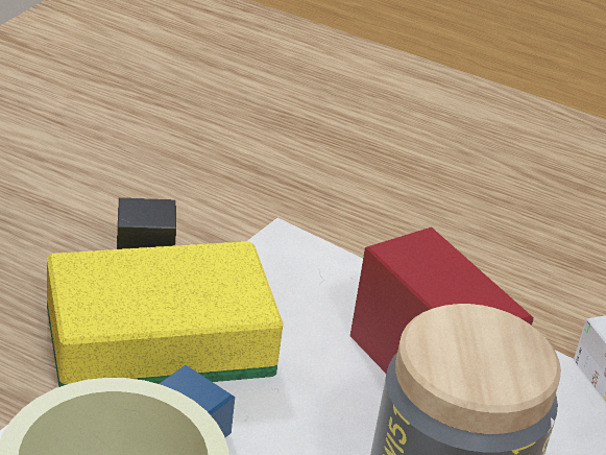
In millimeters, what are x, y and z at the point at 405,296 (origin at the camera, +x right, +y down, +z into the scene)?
(49, 33, 630)

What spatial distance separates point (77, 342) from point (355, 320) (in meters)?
0.15

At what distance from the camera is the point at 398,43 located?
8.037 ft

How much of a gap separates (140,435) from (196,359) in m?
0.07

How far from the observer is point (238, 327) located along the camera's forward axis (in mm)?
628

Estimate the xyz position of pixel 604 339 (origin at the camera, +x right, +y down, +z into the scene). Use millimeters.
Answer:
(150, 56, 658)

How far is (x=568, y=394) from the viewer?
26.21 inches

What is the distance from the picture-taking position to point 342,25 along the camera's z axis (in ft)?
8.15

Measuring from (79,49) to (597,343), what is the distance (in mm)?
422

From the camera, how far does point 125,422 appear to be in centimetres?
57.3

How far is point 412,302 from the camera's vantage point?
626 mm

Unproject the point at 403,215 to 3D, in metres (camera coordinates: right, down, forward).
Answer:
(0.059, -0.007, 0.781)

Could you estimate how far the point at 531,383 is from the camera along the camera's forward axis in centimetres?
50.8

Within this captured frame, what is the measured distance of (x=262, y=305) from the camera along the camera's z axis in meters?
0.64

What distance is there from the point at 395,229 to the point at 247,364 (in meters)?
0.16

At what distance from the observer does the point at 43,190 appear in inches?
29.97
